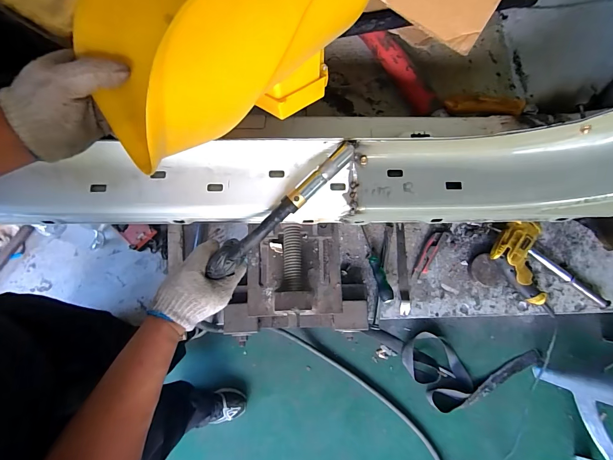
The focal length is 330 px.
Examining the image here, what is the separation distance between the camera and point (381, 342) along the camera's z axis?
1303mm

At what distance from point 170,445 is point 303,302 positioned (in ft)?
2.053

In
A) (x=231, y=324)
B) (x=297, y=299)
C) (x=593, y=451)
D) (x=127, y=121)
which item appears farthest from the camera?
(x=593, y=451)

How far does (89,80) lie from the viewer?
0.330 m

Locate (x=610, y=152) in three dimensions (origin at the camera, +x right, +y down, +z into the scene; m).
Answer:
(0.334, -0.085, 0.363)

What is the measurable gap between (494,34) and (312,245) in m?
0.503

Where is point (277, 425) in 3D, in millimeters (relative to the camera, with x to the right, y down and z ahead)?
(-110, 734, 1242)

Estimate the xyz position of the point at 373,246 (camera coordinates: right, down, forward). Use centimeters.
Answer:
(17.6, 4.4, 86.5)

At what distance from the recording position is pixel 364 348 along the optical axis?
4.253ft

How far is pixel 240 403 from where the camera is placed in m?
1.196

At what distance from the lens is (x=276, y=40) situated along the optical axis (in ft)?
0.823

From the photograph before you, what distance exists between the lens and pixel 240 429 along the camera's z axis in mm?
1227

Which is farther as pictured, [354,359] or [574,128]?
[354,359]

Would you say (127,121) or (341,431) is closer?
(127,121)

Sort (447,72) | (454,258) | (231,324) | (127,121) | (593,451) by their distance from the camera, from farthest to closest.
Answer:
(593,451)
(454,258)
(231,324)
(447,72)
(127,121)

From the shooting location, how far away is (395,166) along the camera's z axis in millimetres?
421

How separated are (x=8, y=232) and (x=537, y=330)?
5.838ft

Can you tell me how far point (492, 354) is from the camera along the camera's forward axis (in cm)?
129.3

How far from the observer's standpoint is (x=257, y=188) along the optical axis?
42.0cm

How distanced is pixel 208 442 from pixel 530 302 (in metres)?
1.151

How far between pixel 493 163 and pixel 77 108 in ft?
1.554

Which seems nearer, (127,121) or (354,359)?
(127,121)

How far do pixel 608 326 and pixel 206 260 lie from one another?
160.3cm
